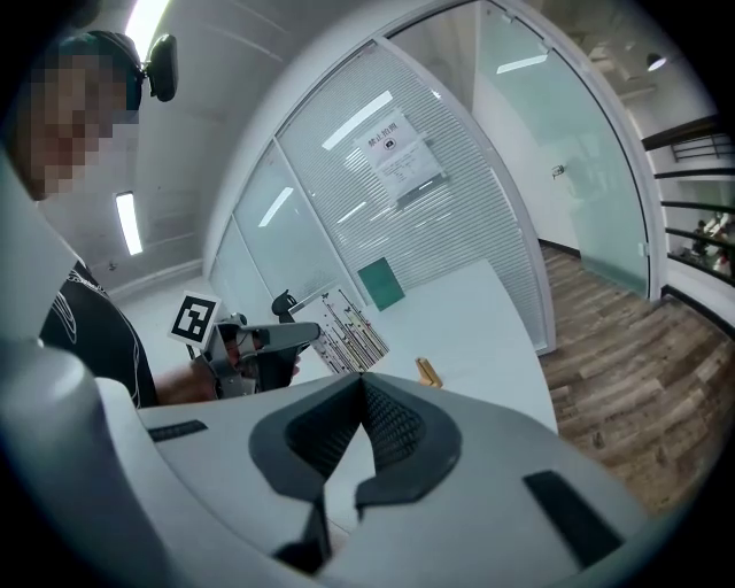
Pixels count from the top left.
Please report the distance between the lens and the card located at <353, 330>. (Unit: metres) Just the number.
0.251

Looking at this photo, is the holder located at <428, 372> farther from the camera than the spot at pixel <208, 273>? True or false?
false

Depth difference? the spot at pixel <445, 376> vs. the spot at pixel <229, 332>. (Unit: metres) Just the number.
0.121

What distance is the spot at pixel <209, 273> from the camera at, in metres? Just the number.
2.752

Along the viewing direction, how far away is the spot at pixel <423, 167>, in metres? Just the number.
0.787

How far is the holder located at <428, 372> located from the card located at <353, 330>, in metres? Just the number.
0.158

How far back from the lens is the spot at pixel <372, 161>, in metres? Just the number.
0.889

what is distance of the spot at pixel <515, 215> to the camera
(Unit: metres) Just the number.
0.675

